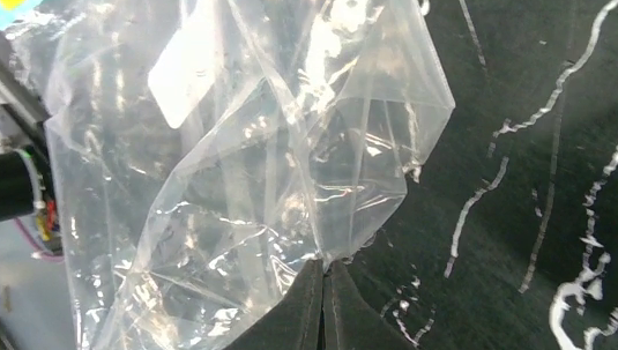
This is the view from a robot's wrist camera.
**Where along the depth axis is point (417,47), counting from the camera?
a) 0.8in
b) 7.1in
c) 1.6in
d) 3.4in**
b)

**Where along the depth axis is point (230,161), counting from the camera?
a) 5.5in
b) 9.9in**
b)

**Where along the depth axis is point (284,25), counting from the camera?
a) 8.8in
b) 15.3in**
a)

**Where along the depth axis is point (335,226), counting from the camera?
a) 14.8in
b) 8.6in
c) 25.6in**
b)

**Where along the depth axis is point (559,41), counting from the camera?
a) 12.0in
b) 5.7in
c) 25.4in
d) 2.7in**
b)

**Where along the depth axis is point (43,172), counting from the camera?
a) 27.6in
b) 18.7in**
b)

